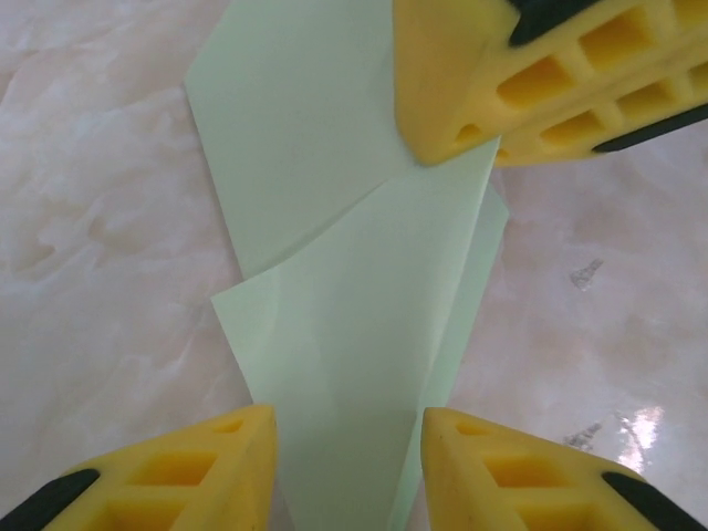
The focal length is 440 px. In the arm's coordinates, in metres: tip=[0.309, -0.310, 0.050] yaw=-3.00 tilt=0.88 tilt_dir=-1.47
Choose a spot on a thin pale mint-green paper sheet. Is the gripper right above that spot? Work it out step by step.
Thin pale mint-green paper sheet: at (347, 336)
Spot straight below the gripper: (346, 435)
Gap right in the image: about 0.001 m
Gap up in the image: about 0.025 m
Image right, in the arm's axes = (cos(yaw), sin(yaw)) = (cos(-3.00), sin(-3.00)) = (-0.990, -0.141)
Image up, in the arm's axes = (-sin(yaw), cos(yaw)) = (0.141, -0.990)
Move = gap right * image right + gap up * image up = 0.001 * (-0.990, -0.141) + 0.025 * (0.141, -0.990) = (0.003, -0.025) m
New position = tip + move = (0.309, -0.310) + (0.003, -0.025) = (0.312, -0.335) m
Distance to move = sqrt(0.003^2 + (-0.025)^2) = 0.025 m
Lined up (within 0.02 m)? 0.025 >= 0.02, so no
